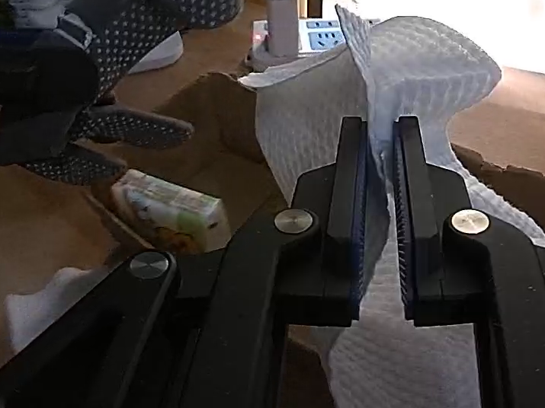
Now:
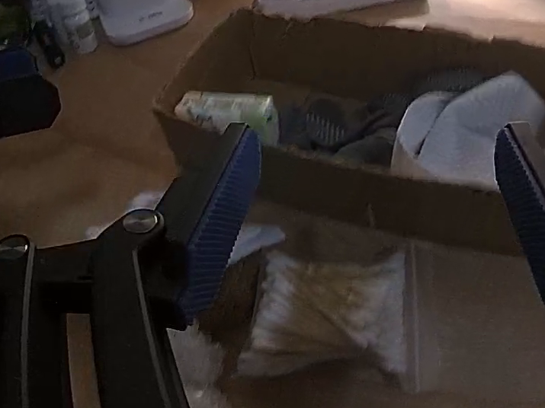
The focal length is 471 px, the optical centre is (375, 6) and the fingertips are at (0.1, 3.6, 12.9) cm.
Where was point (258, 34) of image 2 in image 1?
[233, 105]
